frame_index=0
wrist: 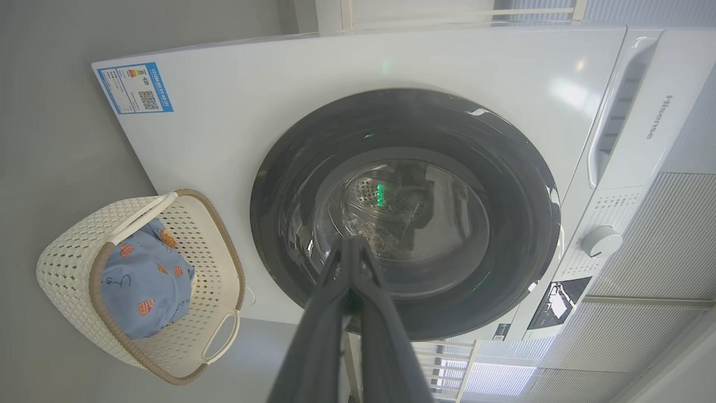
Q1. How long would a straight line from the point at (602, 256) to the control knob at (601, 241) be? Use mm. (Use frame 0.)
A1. Straight line: 32 millimetres.

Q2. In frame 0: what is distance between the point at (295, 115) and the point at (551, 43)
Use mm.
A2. roughly 300 millimetres

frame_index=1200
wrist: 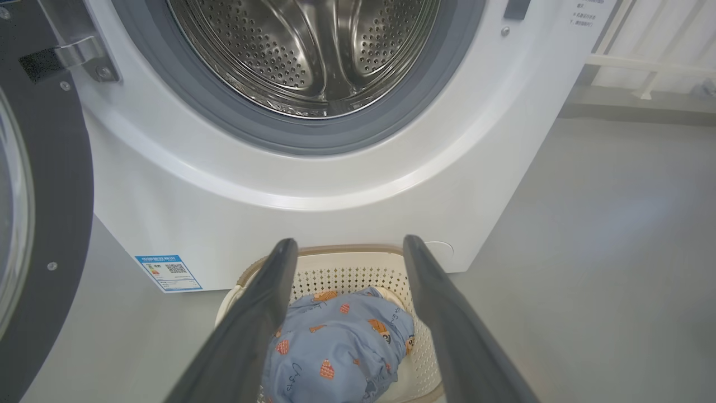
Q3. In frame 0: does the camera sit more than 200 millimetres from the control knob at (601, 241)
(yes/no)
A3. yes

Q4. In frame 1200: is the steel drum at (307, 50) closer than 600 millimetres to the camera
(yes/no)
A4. yes

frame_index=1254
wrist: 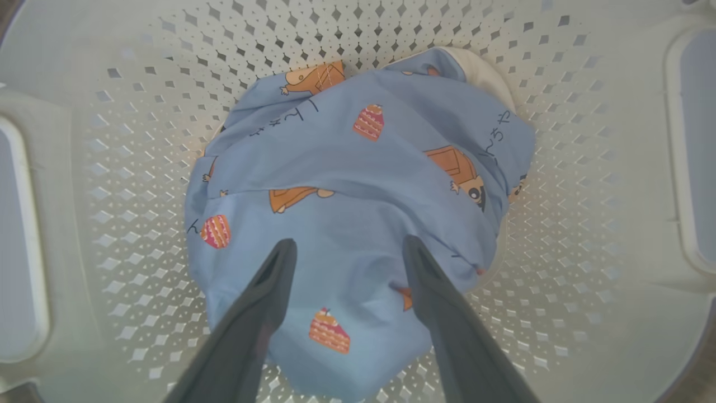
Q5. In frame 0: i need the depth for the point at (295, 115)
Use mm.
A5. About 362 millimetres from the camera.

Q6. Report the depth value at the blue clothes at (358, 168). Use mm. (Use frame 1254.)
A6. Looks like 143 millimetres.

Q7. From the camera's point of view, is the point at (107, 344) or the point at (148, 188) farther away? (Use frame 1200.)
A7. The point at (107, 344) sits farther back.

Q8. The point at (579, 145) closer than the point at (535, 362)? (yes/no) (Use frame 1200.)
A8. no

